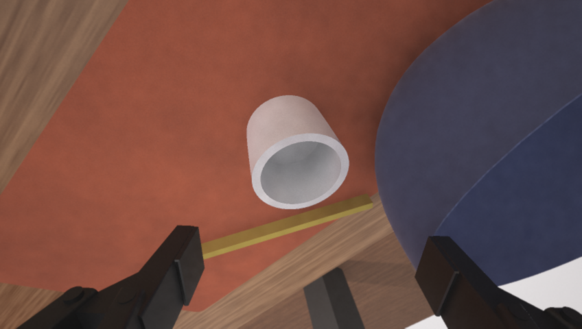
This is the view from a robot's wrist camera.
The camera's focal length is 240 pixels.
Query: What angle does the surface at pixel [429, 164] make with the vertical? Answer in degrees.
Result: ~3°
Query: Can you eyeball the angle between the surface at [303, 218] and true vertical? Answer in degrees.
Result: ~0°
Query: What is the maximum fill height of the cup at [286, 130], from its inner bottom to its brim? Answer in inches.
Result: ~1.6 inches
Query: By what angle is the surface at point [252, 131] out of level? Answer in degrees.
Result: ~89°
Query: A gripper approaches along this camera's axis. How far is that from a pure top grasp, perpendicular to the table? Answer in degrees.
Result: ~41°
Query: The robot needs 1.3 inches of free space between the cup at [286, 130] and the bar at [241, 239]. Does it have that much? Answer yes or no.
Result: yes
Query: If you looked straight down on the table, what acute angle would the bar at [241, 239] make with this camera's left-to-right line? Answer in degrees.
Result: ~12°
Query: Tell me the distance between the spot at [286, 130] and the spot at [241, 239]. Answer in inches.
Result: ~5.7 inches
